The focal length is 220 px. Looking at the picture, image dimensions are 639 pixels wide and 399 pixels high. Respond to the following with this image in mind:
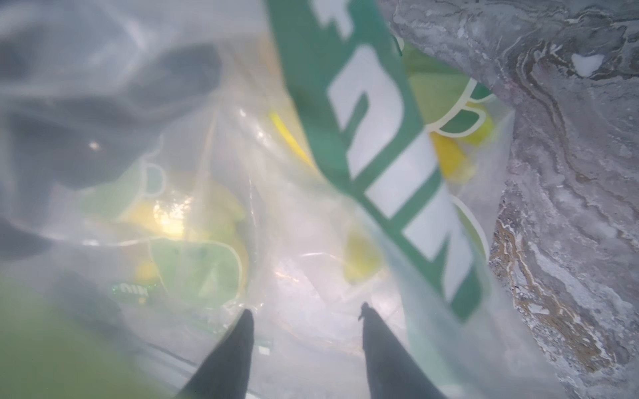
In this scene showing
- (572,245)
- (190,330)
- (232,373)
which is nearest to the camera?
(232,373)

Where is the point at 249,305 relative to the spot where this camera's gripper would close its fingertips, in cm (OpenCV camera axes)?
(-7.3, 7.3, 17.4)

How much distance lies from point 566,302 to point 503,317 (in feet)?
0.175

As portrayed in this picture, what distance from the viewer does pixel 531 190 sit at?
207mm

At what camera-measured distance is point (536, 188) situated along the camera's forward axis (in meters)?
0.206

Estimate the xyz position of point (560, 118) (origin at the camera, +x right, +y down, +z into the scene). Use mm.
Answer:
(226, -64, 201)

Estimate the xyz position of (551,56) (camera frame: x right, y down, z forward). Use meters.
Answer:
(0.219, -0.117, 0.202)

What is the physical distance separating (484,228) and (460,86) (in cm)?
13.1

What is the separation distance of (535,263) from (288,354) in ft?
0.898

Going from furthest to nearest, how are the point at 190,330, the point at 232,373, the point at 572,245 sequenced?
1. the point at 190,330
2. the point at 572,245
3. the point at 232,373

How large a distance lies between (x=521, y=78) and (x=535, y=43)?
0.031 metres

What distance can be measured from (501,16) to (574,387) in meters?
0.326

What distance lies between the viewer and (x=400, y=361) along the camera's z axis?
0.065m

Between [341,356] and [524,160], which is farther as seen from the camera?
[341,356]

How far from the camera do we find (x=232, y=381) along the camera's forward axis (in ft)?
0.235

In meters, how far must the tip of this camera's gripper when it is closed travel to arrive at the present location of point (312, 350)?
0.208

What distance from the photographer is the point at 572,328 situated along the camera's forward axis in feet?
0.665

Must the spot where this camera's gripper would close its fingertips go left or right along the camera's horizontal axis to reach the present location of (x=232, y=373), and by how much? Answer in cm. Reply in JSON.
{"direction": "left", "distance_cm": 2.5}

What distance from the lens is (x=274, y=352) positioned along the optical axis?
27.7 centimetres

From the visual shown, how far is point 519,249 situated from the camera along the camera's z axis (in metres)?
0.211

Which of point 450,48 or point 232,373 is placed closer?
point 232,373

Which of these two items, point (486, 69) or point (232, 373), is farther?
point (486, 69)

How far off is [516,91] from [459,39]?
71mm

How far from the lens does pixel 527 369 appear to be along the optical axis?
210 millimetres

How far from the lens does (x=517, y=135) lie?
8.21 inches

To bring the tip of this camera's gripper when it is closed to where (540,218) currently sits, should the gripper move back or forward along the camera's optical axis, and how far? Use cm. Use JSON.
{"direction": "forward", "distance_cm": 11.1}

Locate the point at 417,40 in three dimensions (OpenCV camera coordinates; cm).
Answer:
(11.0, -14.7, 22.7)
